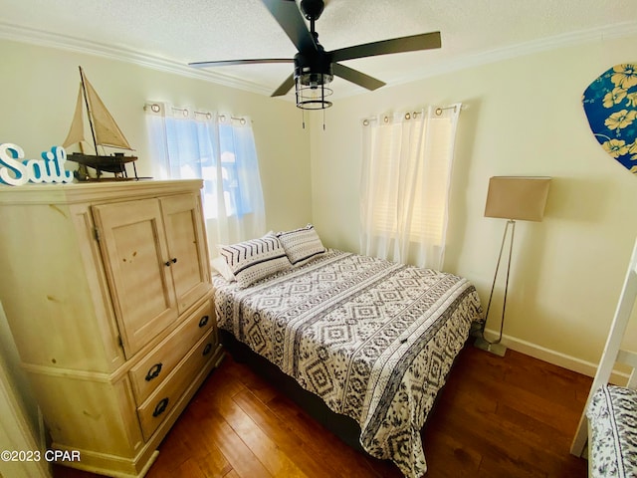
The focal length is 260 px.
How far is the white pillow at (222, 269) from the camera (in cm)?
226.6
